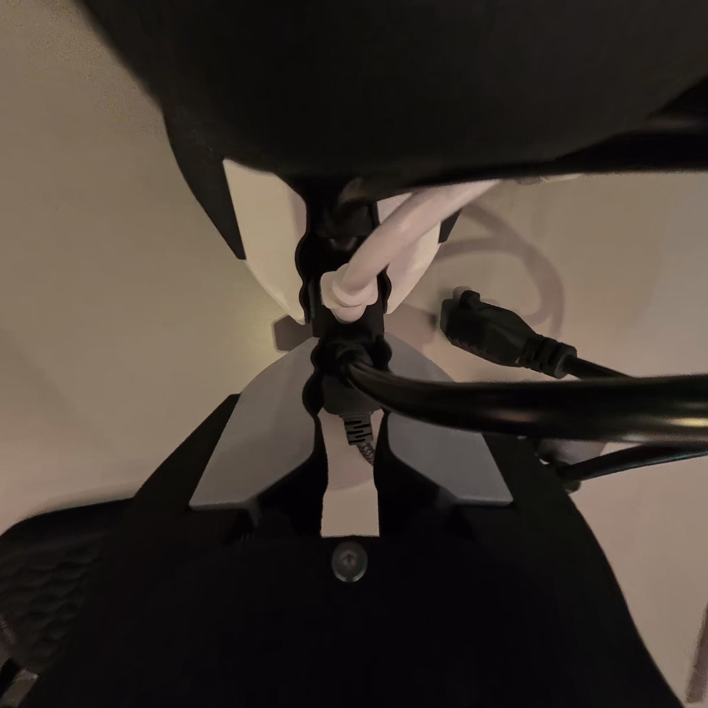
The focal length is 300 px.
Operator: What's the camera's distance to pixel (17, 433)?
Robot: In camera coordinates, pixel (17, 433) has a depth of 7 inches.
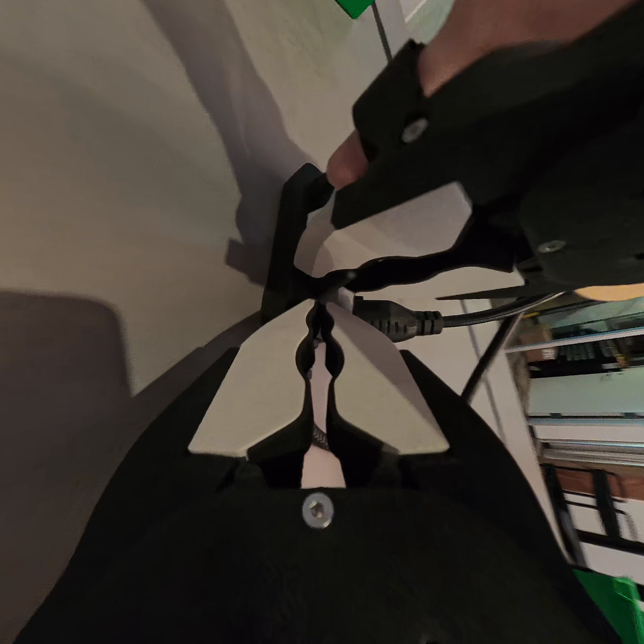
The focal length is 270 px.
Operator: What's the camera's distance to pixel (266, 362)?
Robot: In camera coordinates, pixel (266, 362) has a depth of 4 inches.
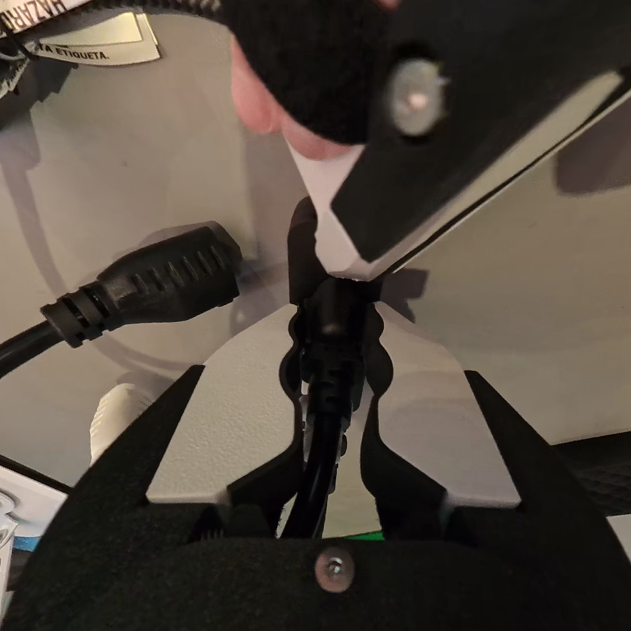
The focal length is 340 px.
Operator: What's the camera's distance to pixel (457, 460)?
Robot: In camera coordinates, pixel (457, 460) has a depth of 3 inches.
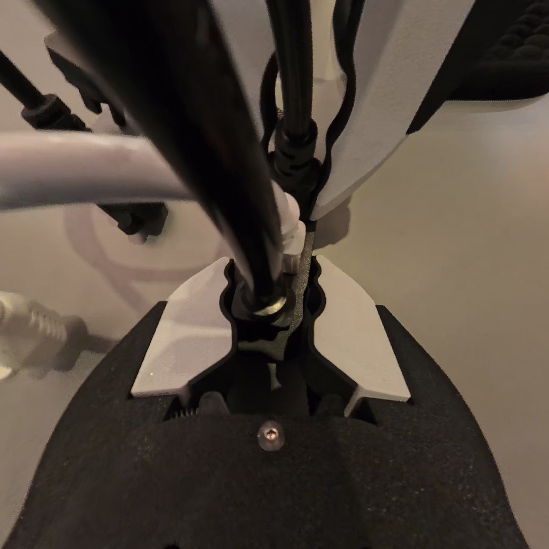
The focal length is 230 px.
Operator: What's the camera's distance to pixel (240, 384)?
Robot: In camera coordinates, pixel (240, 384) has a depth of 5 inches.
